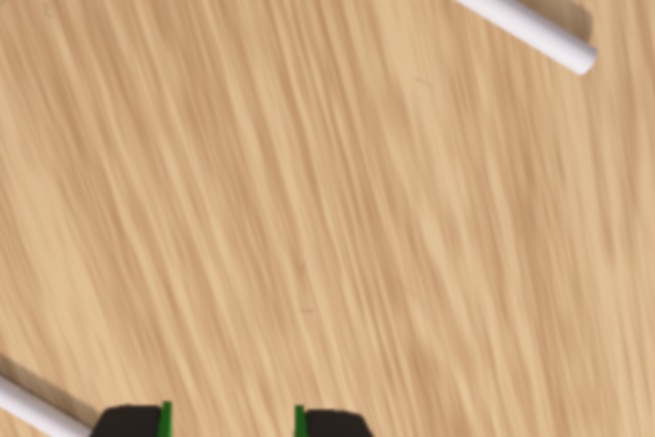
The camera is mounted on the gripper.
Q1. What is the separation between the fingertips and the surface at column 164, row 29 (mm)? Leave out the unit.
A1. 60

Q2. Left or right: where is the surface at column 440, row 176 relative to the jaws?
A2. right

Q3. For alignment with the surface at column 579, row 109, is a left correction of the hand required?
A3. no

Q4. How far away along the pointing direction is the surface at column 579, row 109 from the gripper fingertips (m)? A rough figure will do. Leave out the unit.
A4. 0.05

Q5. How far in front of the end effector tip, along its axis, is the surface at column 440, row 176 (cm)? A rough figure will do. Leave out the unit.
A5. 5

